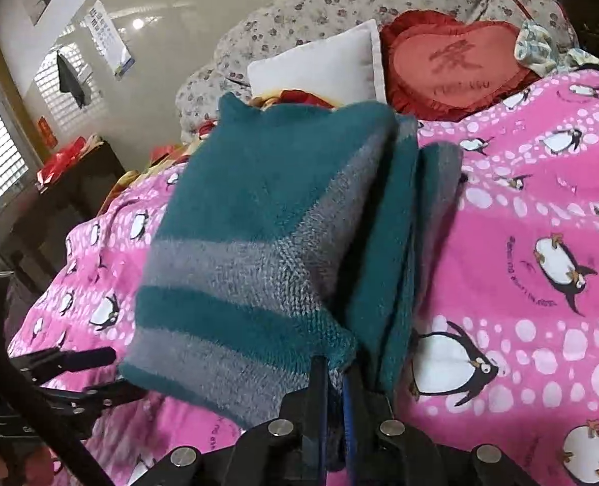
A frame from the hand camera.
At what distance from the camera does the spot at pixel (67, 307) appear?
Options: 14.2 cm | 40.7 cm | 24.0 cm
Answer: 40.7 cm
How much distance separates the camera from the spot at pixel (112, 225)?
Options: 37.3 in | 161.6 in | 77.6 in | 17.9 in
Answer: 17.9 in
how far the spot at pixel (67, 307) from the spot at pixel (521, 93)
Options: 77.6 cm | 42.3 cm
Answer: 77.6 cm
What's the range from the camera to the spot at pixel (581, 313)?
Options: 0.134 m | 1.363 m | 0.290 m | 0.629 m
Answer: 0.134 m
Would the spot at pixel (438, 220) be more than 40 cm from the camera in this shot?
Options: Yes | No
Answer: No
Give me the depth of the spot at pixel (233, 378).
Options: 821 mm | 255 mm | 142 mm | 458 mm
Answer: 142 mm
